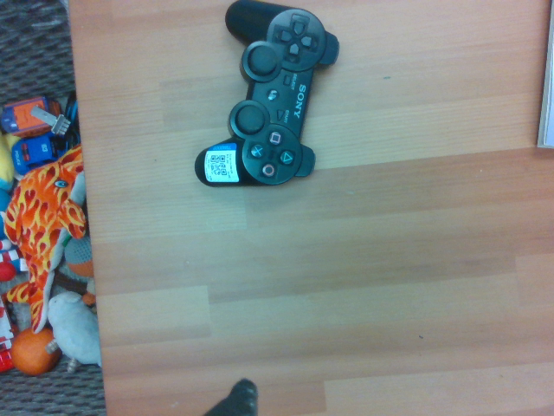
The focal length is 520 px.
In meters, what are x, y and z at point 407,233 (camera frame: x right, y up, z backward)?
(0.102, -0.020, -0.407)

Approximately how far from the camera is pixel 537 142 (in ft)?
1.329

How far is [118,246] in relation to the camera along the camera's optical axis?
1.351 ft

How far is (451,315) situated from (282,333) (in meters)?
0.130

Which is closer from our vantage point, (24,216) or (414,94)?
(414,94)

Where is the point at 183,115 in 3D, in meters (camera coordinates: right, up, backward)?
(-0.072, 0.072, -0.413)

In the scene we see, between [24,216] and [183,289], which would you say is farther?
[24,216]

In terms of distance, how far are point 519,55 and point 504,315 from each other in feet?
0.657

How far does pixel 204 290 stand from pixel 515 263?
0.785ft

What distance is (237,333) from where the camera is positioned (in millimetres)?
407

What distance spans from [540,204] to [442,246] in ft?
0.264

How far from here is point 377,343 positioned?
0.404m

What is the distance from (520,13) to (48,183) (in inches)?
26.09

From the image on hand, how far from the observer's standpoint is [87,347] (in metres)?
0.794

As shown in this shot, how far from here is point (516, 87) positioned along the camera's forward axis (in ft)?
1.340

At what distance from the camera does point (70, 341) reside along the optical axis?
0.798 m

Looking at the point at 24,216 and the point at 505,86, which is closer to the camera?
the point at 505,86

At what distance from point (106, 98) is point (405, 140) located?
0.237 m

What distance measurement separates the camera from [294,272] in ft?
1.337

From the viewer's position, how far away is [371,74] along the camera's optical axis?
0.411 meters

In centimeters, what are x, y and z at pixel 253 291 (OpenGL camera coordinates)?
(-1.8, -6.5, -40.8)
